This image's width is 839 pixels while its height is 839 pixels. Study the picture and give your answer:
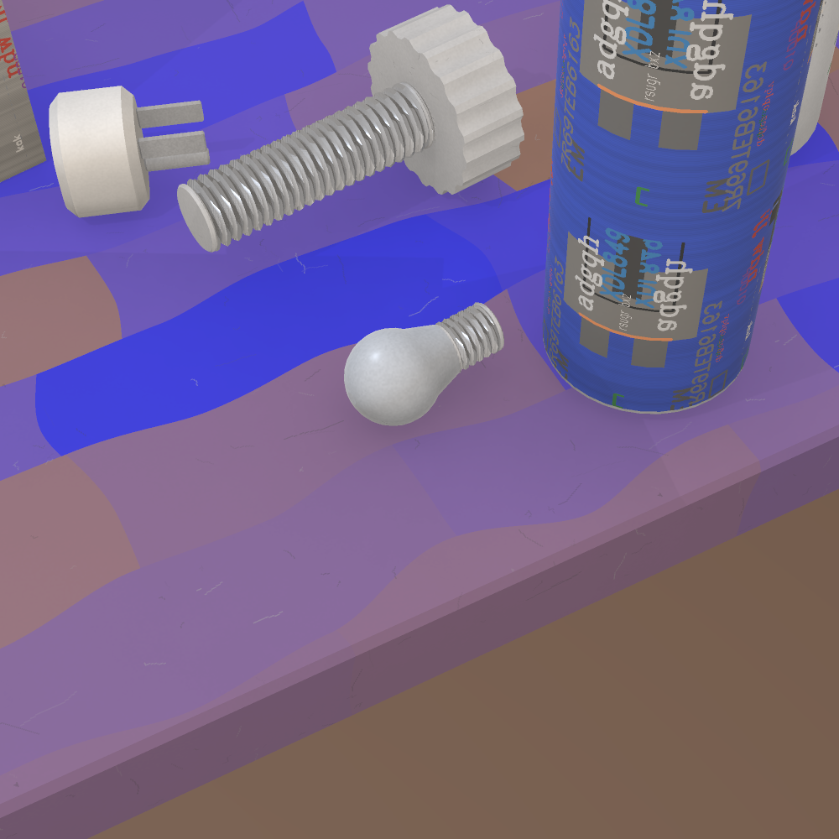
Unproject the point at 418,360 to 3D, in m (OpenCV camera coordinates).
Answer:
(0.000, -0.014, 0.382)

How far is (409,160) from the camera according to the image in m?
0.452

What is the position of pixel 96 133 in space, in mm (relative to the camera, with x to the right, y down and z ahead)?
(-86, -76, 421)

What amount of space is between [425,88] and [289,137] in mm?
39

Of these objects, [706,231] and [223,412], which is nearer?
[706,231]

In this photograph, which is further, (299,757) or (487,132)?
(299,757)

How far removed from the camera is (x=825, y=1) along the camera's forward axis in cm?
40.6

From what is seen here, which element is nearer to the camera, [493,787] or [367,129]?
[367,129]

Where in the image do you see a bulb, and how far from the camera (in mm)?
[417,364], 381 mm

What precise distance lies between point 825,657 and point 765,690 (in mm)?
49

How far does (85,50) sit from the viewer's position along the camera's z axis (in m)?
0.492

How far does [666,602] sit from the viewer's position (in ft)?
3.579

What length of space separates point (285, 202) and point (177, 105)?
0.159ft

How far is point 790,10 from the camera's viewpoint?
30.3cm

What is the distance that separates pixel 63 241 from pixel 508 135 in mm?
127

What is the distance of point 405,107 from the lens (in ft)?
1.394

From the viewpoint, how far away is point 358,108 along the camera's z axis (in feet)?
1.397

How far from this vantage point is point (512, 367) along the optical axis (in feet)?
1.340
